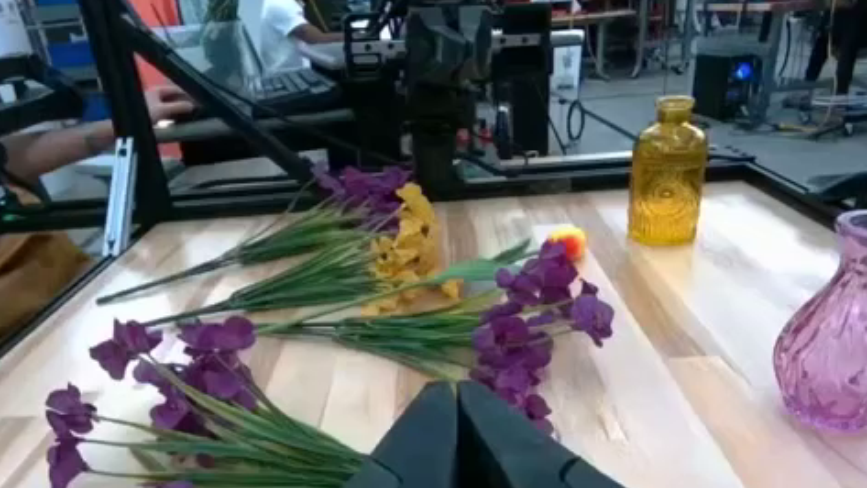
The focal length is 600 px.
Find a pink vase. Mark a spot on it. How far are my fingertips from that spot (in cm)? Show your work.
Where the fingertips would meet: pixel (455, 407), depth ~ 10.9 cm
Pink vase: pixel (844, 351), depth ~ 29.4 cm
Ahead = object depth - fingertip depth = 29.4 - 10.9 = 18.5 cm
Right of the fingertips ~ 21.3 cm
Down from the fingertips ~ 0.4 cm
Total distance = sqrt(ahead**2 + right**2 + down**2) = sqrt(18.5**2 + 21.3**2 + 0.4**2) = 28.2 cm
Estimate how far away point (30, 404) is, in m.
0.400
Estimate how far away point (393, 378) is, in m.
0.387
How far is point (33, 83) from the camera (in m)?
0.915
